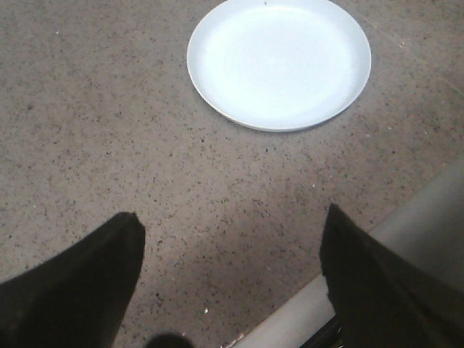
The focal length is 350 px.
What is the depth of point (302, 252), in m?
0.29
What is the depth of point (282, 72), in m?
0.37
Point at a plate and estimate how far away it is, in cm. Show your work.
Pixel: (279, 65)
Endpoints: (187, 65), (370, 65)
Size in the image = 370 − 187 = 183 px
Physical size ≈ 18.0 cm
Distance from the camera = focal length × physical size / size in the image = 350 × 18.0 / 183 = 34.4 cm
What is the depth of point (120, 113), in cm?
35.8
